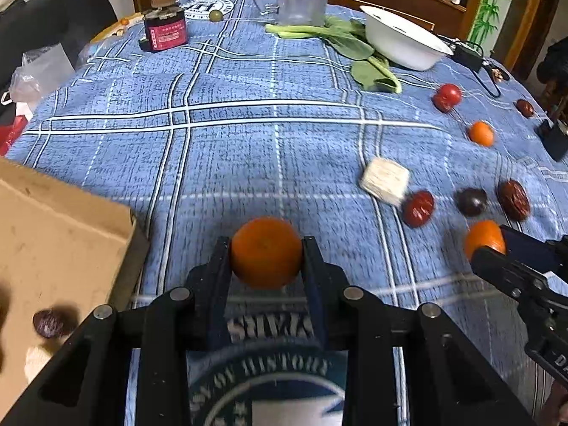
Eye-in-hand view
Of the statements the dark fruit @ (471, 200) is nearer or the tangerine @ (266, 250) is nearer, regarding closeness to the lens, which one is an error?
Answer:
The dark fruit is nearer.
If the image were wrongly displayed as its mirror image, which way would one look from the tangerine @ (266, 250) to find the dark fruit @ (471, 200), left or right?
Answer:
Left.
If a tracker's offset is estimated x minus true x (rightward positive), and it put the estimate on the tangerine @ (266, 250) when the truth was the dark fruit @ (471, 200), is the offset positive or negative?
Answer:
Negative.
If the arm drove the camera straight at either of the dark fruit @ (471, 200) or the tangerine @ (266, 250) at the same speed, which would leave more time to stop before impact?
Answer:
The dark fruit.
